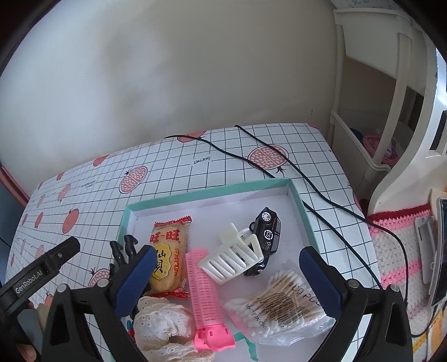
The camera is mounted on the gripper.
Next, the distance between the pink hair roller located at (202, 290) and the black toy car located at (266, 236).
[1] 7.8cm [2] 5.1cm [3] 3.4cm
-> 1
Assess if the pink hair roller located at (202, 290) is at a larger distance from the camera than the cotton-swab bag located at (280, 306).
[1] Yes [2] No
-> 1
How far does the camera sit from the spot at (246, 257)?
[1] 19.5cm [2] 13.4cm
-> 2
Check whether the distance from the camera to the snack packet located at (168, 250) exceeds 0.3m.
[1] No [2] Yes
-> 1
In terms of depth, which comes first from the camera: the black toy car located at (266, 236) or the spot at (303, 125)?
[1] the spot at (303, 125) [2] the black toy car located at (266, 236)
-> 2
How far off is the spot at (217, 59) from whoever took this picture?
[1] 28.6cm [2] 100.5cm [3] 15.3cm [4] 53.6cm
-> 1
